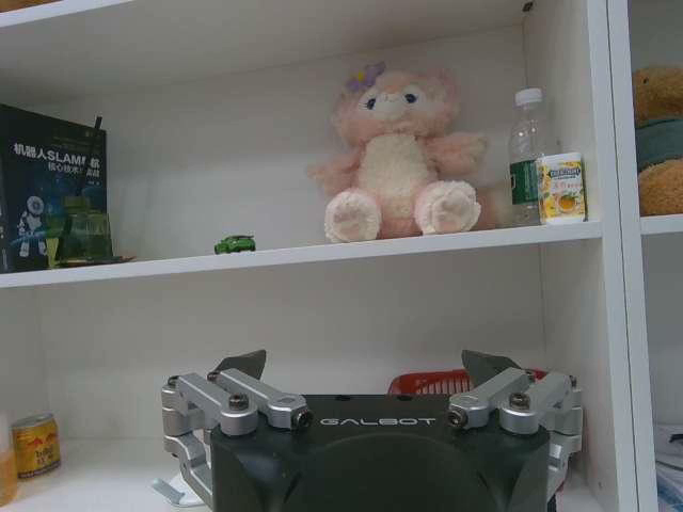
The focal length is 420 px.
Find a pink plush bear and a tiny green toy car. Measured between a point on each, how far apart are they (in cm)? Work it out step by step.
Pink plush bear: pixel (392, 187), depth ≈ 56.2 cm
Tiny green toy car: pixel (238, 242), depth ≈ 56.2 cm
Offset across the image ≈ 21.9 cm
Depth offset = 56.2 − 56.2 = 0.0 cm
Distance = √(offset across the image² + depth offset²) = √(21.9² + 0.0²) = 21.9 cm
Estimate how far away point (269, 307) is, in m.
0.758
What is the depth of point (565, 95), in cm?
51.0
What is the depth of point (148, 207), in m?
0.791
